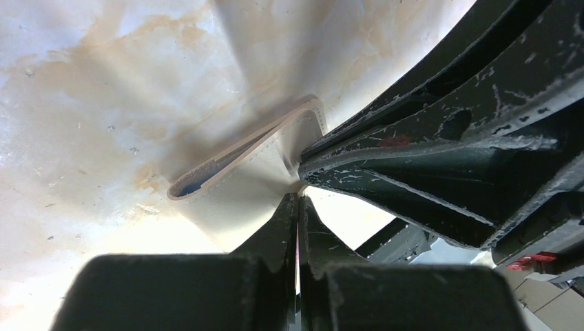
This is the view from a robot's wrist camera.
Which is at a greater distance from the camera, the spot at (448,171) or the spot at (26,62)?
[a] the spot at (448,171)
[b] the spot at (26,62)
a
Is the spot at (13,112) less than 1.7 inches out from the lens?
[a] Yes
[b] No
b
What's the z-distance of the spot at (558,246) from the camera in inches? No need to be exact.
3 inches
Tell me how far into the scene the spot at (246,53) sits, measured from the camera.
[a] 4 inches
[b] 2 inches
a
